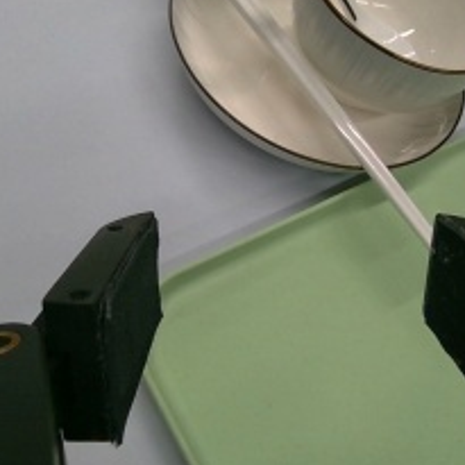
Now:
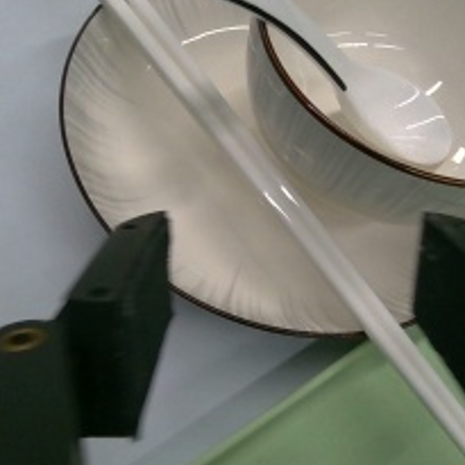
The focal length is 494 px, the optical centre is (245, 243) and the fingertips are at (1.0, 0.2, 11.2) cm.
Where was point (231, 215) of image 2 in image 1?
[270, 103]
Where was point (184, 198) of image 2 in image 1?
[240, 91]
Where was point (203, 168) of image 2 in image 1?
[252, 73]
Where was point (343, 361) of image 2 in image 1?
[344, 193]
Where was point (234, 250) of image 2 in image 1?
[273, 126]
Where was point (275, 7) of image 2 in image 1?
out of view
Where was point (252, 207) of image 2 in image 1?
[286, 97]
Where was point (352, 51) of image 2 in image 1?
[359, 5]
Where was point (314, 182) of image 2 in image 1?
[333, 75]
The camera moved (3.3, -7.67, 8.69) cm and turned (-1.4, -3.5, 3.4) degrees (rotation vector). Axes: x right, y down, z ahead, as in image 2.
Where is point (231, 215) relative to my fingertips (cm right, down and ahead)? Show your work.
Match in image 1: (270, 103)
Lens distortion: small
With the camera's turn undone = (270, 103) rotated by (1.4, 3.5, -3.4) degrees = (292, 87)
Disparity in y = 87 - 215 = -128 px
Pixels from centre = 87 - 243 = -156 px
Depth = (focal length * move down - pixels from centre * move ahead) / disparity = (494 * (-7.67) - (-156) * 8.69) / (-128) = (-3788.98 - (-1355.64)) / (-128) = -2433.34 / (-128) = 19.0 cm
Right of the camera = (x - centre x) * depth / focal length = (231 - 245) * 19.0 / 494 = -0.5 cm
Down from the camera = (y - centre y) * depth / focal length = (215 - 243) * 19.0 / 494 = -1.1 cm
From the fingertips = (right, down, depth) - fingertips = (-0.5, -1.1, 19.0) - (1.0, 0.2, 11.2) = (-1.5, -1.3, 7.8) cm
Between the fingers? no
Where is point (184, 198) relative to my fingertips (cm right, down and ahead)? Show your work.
Match in image 1: (240, 91)
Lens distortion: small
With the camera's turn undone = (240, 91) rotated by (1.4, 3.5, -3.4) degrees = (261, 77)
Disparity in y = 77 - 198 = -121 px
Pixels from centre = 77 - 243 = -166 px
Depth = (focal length * move down - pixels from centre * move ahead) / disparity = (494 * (-7.67) - (-166) * 8.69) / (-121) = (-3788.98 - (-1442.54)) / (-121) = -2346.44 / (-121) = 19.4 cm
Right of the camera = (x - centre x) * depth / focal length = (184 - 245) * 19.4 / 494 = -2.4 cm
Down from the camera = (y - centre y) * depth / focal length = (198 - 243) * 19.4 / 494 = -1.8 cm
From the fingertips = (right, down, depth) - fingertips = (-2.4, -1.8, 19.4) - (1.0, 0.2, 11.2) = (-3.4, -2.0, 8.2) cm
Between the fingers? no
